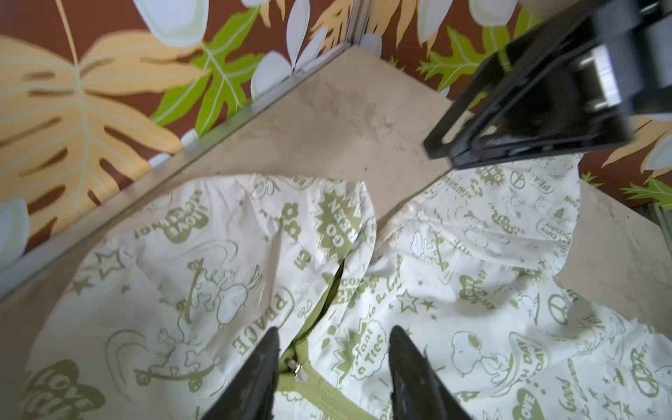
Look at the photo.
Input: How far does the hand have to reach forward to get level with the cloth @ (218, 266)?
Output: 9 centimetres.
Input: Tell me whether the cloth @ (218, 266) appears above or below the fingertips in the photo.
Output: Above.
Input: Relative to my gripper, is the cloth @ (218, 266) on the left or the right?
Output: Left.
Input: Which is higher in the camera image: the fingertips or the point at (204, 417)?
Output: The fingertips.
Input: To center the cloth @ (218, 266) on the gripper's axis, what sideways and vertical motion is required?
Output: Left by 10 centimetres; down by 4 centimetres.
